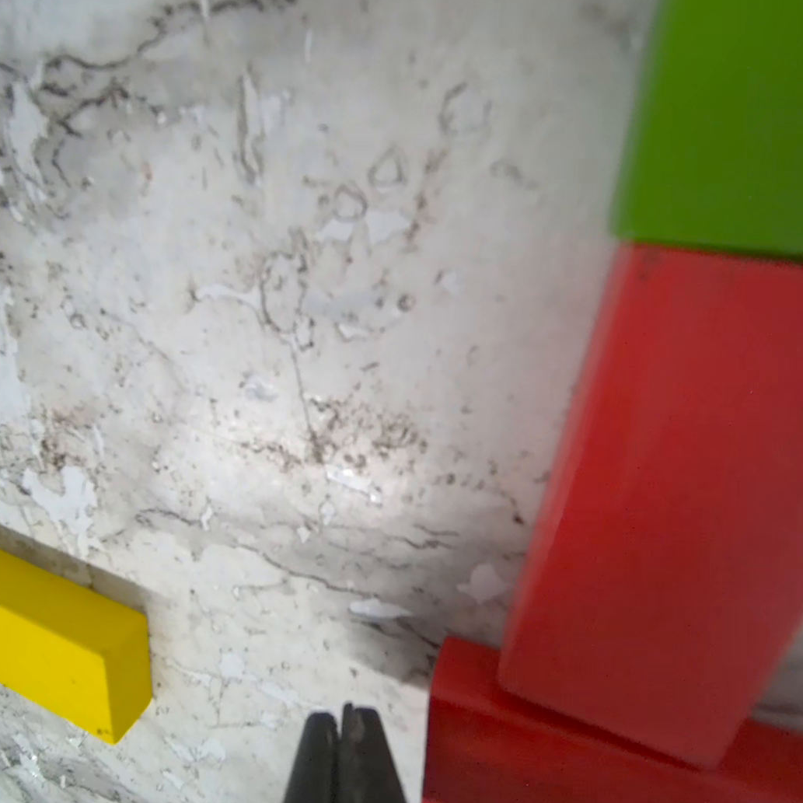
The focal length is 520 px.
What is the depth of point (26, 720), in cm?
17.9
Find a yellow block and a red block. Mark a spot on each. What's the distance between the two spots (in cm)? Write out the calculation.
Yellow block: pixel (41, 633), depth ≈ 12.5 cm
Red block: pixel (767, 375), depth ≈ 5.3 cm
Gap in the image plane ≈ 12.3 cm
Depth gap = 12.5 - 5.3 = 7.2 cm
Distance = sqrt(gap in the image plane^2 + depth gap^2) = sqrt(12.3^2 + 7.2^2) = 14.3 cm
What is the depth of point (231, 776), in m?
0.143
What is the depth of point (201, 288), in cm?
9.1
